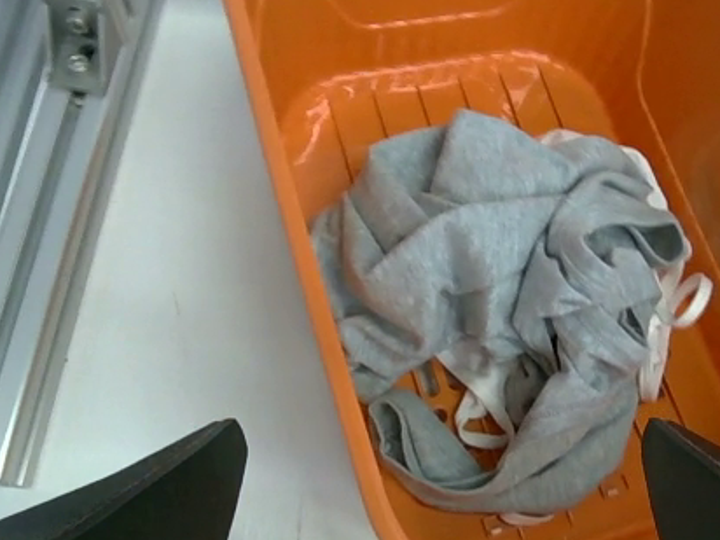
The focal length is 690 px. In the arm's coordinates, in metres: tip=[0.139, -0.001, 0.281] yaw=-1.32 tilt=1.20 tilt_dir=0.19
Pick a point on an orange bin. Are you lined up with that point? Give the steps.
Orange bin: pixel (623, 30)
Going straight down, the gripper lands at: (380, 522)
Offset right in the picture ≈ 0.150 m
Offset up in the picture ≈ 0.317 m
Picture right, in the arm's axes = (cos(yaw), sin(yaw)) = (cos(-1.32), sin(-1.32)) = (0.248, -0.969)
Picture up, in the arm's axes = (-sin(yaw), cos(yaw)) = (0.969, 0.248)
Move = offset right × picture right + offset up × picture up = 0.150 × (0.248, -0.969) + 0.317 × (0.969, 0.248) = (0.344, -0.067) m
New position = tip + move = (0.139, -0.001) + (0.344, -0.067) = (0.483, -0.068) m
Distance to move = √(0.344² + (-0.067)²) = 0.350 m
Lined up (within 0.02 m)? 0.350 ≥ 0.02, so no
